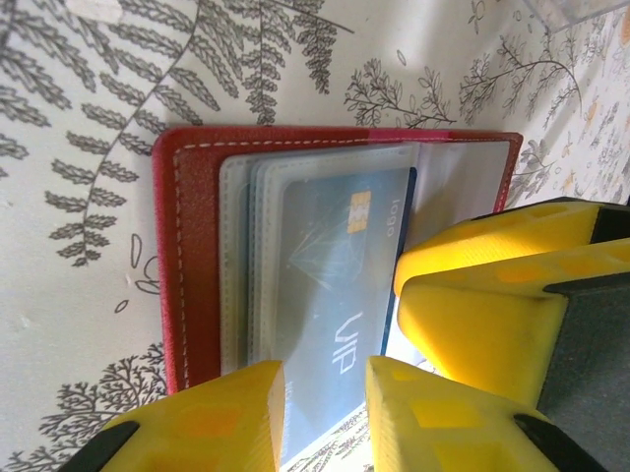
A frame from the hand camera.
Operator: camera to pixel (78, 138) distance pls
Robot: 61mm
Operator: camera distance: the blue card at (336, 285) less than pixel (579, 310)? (yes/no)
Robot: No
Operator: What's the camera's distance to pixel (96, 58)?
Robot: 60mm
Operator: Is the card holder at (193, 255) farther from the camera than pixel (448, 88), or is it the other way around?
Robot: Pixel (448, 88)
